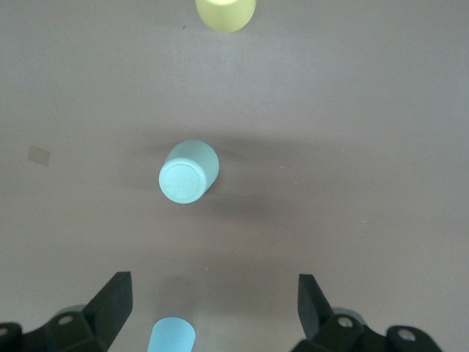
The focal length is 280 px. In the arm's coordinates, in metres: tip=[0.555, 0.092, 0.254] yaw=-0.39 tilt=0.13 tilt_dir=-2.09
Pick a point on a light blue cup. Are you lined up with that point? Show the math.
Light blue cup: pixel (189, 170)
Spot straight below the gripper: (229, 175)
Gap right in the picture ≈ -0.044 m
Gap up in the picture ≈ 0.026 m
Picture right, in the arm's axes = (cos(yaw), sin(yaw)) = (cos(-0.39), sin(-0.39)) = (0.925, -0.380)
Picture up, in the arm's axes = (-sin(yaw), cos(yaw)) = (0.380, 0.925)
Move = gap right × picture right + gap up × picture up = -0.044 × (0.925, -0.380) + 0.026 × (0.380, 0.925) = (-0.031, 0.041) m
Target = tip + move = (0.555, 0.092) + (-0.031, 0.041) = (0.524, 0.133) m
Length of the move = √((-0.031)² + 0.041²) = 0.051 m
Lined up (within 0.02 m)? 0.051 ≥ 0.02, so no
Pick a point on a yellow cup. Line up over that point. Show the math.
Yellow cup: pixel (223, 15)
Spot straight below the gripper: (229, 175)
Gap right in the picture ≈ -0.001 m
Gap up in the picture ≈ 0.197 m
Picture right, in the arm's axes = (cos(yaw), sin(yaw)) = (cos(-0.39), sin(-0.39)) = (0.925, -0.380)
Picture up, in the arm's axes = (-sin(yaw), cos(yaw)) = (0.380, 0.925)
Move = gap right × picture right + gap up × picture up = -0.001 × (0.925, -0.380) + 0.197 × (0.380, 0.925) = (0.074, 0.183) m
Target = tip + move = (0.555, 0.092) + (0.074, 0.183) = (0.629, 0.275) m
Length of the move = √(0.074² + 0.183²) = 0.197 m
Already lined up (within 0.02 m)? 0.197 ≥ 0.02, so no
